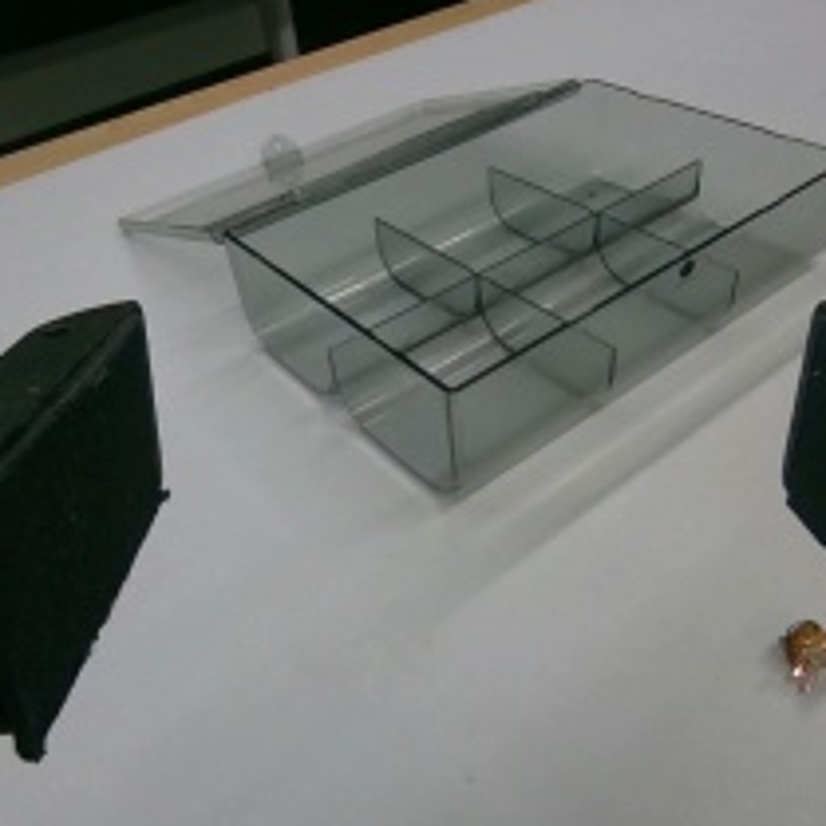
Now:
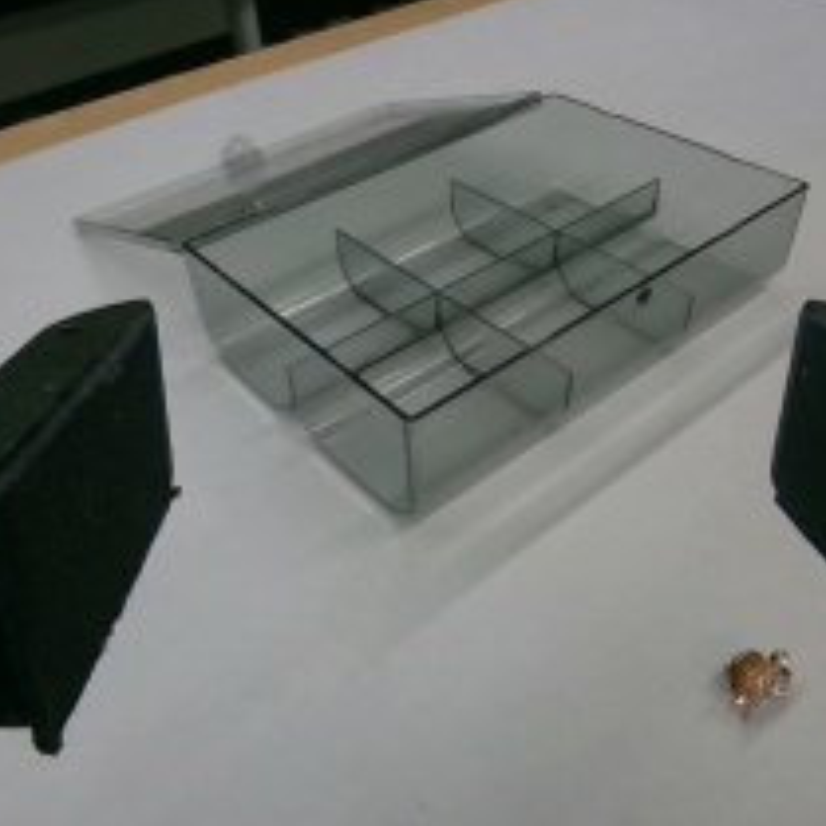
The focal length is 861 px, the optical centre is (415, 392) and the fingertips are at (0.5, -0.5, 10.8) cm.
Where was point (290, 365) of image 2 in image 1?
[332, 349]
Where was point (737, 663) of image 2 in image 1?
[793, 633]
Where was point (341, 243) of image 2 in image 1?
[381, 231]
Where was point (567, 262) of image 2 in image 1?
[608, 245]
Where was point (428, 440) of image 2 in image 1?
[468, 419]
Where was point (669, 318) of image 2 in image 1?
[714, 296]
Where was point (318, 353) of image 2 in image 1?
[362, 334]
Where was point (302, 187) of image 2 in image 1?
[341, 177]
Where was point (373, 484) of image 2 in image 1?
[416, 463]
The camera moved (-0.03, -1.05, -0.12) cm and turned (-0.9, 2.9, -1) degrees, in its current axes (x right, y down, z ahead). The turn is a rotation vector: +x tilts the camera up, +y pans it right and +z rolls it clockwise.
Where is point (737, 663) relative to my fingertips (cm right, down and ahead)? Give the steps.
Match in image 1: (793, 633)
Lens distortion: small
With the camera's turn undone = (793, 633) rotated by (0.9, -2.9, 1) degrees = (737, 620)
Shift in y = 620 - 663 = -43 px
Pixels from centre = 620 - 392 = 228 px
Depth = (focal length * move down - pixels from centre * move ahead) / shift = (861 * (-1.05) - 228 * (-0.12)) / (-43) = (-904.05 - (-27.36)) / (-43) = -876.69 / (-43) = 20.4 cm
Right of the camera = (x - centre x) * depth / focal length = (737 - 415) * 20.4 / 861 = 7.6 cm
Down from the camera = (y - centre y) * depth / focal length = (663 - 392) * 20.4 / 861 = 6.4 cm
From the fingertips = (right, down, depth) - fingertips = (7.6, 6.4, 20.4) - (0.5, -0.5, 10.8) = (7.1, 6.9, 9.6) cm
Between the fingers? no
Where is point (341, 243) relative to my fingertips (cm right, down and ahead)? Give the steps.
Match in image 1: (381, 231)
Lens distortion: small
With the camera's turn undone = (381, 231) rotated by (0.9, -2.9, 1) degrees = (340, 215)
Shift in y = 215 - 243 = -28 px
Pixels from centre = 215 - 392 = -177 px
Depth = (focal length * move down - pixels from centre * move ahead) / shift = (861 * (-1.05) - (-177) * (-0.12)) / (-28) = (-904.05 - 21.24) / (-28) = -925.29 / (-28) = 33.0 cm
Right of the camera = (x - centre x) * depth / focal length = (341 - 415) * 33.0 / 861 = -2.8 cm
Down from the camera = (y - centre y) * depth / focal length = (243 - 392) * 33.0 / 861 = -5.7 cm
From the fingertips = (right, down, depth) - fingertips = (-2.8, -5.7, 33.0) - (0.5, -0.5, 10.8) = (-3.3, -5.2, 22.2) cm
Between the fingers? no
